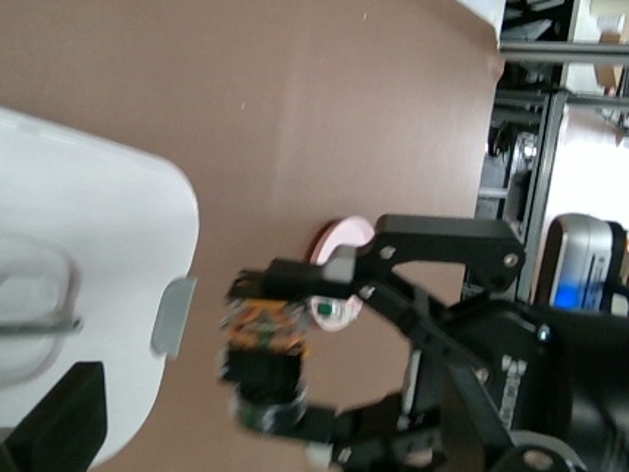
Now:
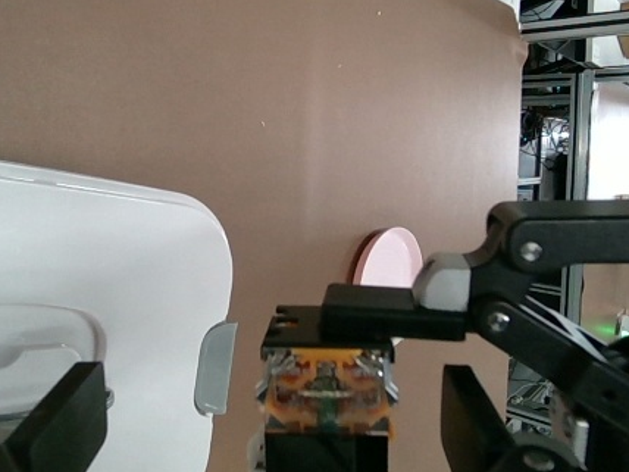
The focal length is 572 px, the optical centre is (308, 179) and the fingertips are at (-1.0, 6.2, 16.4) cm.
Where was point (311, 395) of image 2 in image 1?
[254, 328]
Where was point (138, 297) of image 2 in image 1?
[112, 245]
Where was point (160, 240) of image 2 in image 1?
[137, 198]
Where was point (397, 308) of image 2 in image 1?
[309, 278]
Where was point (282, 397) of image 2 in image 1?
[237, 328]
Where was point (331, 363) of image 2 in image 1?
[267, 309]
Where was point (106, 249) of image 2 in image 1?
[88, 199]
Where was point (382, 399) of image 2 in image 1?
[296, 332]
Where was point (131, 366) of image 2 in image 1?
[100, 303]
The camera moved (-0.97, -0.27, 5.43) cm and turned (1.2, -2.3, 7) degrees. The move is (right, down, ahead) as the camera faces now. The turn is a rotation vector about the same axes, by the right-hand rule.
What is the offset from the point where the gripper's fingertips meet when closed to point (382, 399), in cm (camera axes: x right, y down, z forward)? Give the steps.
In image 1: (296, 332)
Lens distortion: small
With the camera's turn undone = (296, 332) rotated by (-1.2, 2.3, -7) degrees = (338, 344)
Disparity in y = 344 - 399 = -55 px
Pixels from centre = 344 - 179 = 165 px
Depth = (focal length × move down - pixels from centre × move ahead) / disparity = (572 × (-0.27) - 165 × 5.43) / (-55) = (-154.44 - 895.95) / (-55) = -1050.39 / (-55) = 19.1 cm
Right of the camera = (x - centre x) × depth / focal length = (382 - 308) × 19.1 / 572 = 2.5 cm
Down from the camera = (y - centre y) × depth / focal length = (399 - 179) × 19.1 / 572 = 7.3 cm
From the fingertips = (right, down, depth) - fingertips = (2.5, 7.3, 19.1) - (-1.0, 6.2, 16.4) = (3.5, 1.1, 2.7) cm
If I closed now, would that point be between the fingertips? no
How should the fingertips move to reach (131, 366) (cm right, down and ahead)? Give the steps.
In image 1: (100, 303)
Lens distortion: small
With the camera's turn undone = (100, 303) rotated by (-1.2, 2.3, -7) degrees = (142, 337)
Disparity in y = 337 - 366 = -29 px
Pixels from centre = 337 - 179 = 158 px
Depth = (focal length × move down - pixels from centre × move ahead) / disparity = (572 × (-0.27) - 158 × 5.43) / (-29) = (-154.44 - 857.94) / (-29) = -1012.38 / (-29) = 34.9 cm
Right of the camera ≈ -10.9 cm
Down from the camera ≈ 11.5 cm
From the fingertips = (right, down, depth) - fingertips = (-10.9, 11.5, 34.9) - (-1.0, 6.2, 16.4) = (-9.9, 5.3, 18.5) cm
If I closed now, would that point be between the fingertips? no
